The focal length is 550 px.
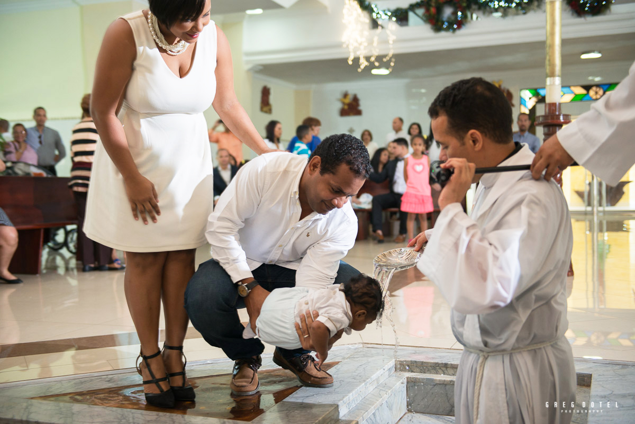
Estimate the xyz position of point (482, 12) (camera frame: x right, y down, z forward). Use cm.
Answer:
(278, -335, 932)

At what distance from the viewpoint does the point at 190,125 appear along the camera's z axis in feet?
6.42

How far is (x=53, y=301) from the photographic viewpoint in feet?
13.5

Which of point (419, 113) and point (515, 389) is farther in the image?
point (419, 113)

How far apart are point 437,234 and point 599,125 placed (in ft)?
1.68

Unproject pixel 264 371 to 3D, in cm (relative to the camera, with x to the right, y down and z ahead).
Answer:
(-23, 68, 238)

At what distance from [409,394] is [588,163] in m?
1.36

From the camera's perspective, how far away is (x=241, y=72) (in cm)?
1098

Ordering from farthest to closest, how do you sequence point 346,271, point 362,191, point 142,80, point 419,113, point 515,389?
point 419,113
point 362,191
point 346,271
point 142,80
point 515,389

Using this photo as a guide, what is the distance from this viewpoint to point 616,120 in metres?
1.35

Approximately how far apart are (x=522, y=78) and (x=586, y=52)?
1.97 meters

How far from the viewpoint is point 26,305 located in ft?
13.2

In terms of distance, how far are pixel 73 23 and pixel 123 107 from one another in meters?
8.02

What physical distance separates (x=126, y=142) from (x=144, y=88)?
19 centimetres

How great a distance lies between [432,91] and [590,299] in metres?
10.0

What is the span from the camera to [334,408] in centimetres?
185

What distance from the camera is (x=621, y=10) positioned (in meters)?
8.66

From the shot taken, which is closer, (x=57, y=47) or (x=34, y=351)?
(x=34, y=351)

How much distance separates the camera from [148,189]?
185cm

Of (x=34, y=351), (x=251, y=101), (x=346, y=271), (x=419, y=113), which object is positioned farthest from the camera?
(x=419, y=113)

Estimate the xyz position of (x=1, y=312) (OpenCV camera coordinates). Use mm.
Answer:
(-2157, 683, 3789)

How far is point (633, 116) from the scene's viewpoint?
1.34m
